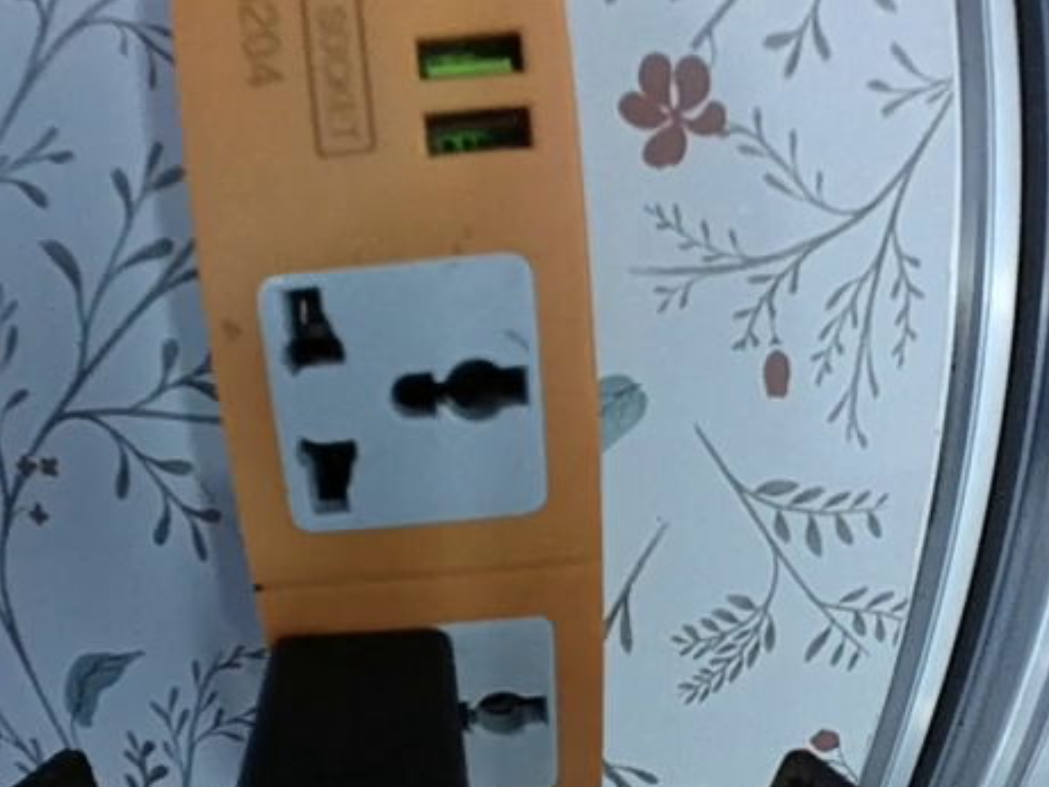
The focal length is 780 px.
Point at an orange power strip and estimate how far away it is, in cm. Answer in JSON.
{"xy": [375, 44], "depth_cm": 8.6}
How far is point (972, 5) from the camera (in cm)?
12.2
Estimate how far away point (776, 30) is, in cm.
11.2
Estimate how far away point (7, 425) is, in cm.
13.0
